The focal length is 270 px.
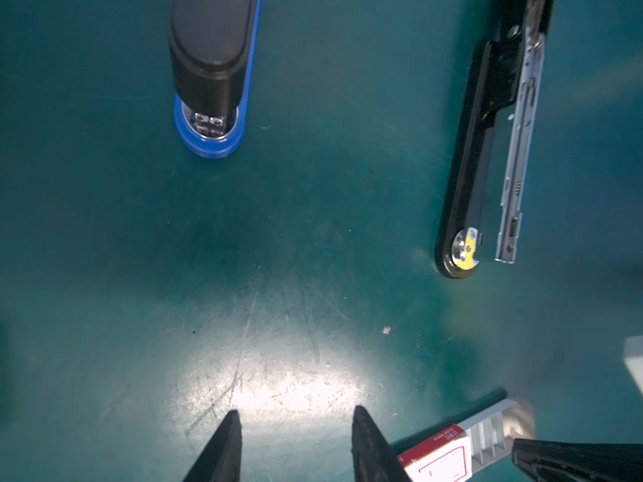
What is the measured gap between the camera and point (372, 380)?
0.197 meters

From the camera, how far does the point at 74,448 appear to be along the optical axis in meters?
0.131

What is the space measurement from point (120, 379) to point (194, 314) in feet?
0.169

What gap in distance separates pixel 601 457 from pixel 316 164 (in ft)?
0.863

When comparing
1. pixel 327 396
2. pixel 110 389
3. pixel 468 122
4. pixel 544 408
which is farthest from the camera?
pixel 544 408

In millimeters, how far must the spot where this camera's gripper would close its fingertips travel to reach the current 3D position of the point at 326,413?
112

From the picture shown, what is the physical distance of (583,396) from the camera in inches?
11.18

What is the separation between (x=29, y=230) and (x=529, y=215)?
13.33 inches

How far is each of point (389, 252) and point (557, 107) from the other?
18.5cm

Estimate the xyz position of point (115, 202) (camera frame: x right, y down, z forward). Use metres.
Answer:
(-0.109, -0.019, 0.134)

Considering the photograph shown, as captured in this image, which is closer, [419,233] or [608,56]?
[419,233]

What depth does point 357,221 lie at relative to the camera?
186 millimetres

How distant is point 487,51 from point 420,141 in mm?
75

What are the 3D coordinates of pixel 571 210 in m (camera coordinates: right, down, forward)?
(0.215, -0.024, 0.259)

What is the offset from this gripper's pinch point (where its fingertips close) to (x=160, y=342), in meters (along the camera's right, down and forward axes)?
(-0.083, -0.001, 0.055)

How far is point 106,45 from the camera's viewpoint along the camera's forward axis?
0.430 ft

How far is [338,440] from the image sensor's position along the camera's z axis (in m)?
0.190

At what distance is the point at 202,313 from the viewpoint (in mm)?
153

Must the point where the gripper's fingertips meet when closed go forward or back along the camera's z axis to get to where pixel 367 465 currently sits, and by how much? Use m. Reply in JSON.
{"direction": "back", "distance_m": 0.021}

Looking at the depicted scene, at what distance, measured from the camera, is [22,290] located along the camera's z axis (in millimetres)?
121

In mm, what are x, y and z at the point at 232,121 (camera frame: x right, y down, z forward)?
(-45, -55, 134)

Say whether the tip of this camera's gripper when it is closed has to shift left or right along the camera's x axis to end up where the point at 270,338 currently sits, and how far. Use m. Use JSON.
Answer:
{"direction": "left", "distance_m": 0.023}

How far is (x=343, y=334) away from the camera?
0.612 ft

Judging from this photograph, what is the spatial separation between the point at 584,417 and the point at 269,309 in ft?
1.119

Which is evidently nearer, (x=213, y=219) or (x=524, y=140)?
(x=213, y=219)

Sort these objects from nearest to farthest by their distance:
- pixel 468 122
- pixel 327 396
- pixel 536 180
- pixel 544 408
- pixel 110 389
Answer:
pixel 110 389 < pixel 327 396 < pixel 468 122 < pixel 536 180 < pixel 544 408
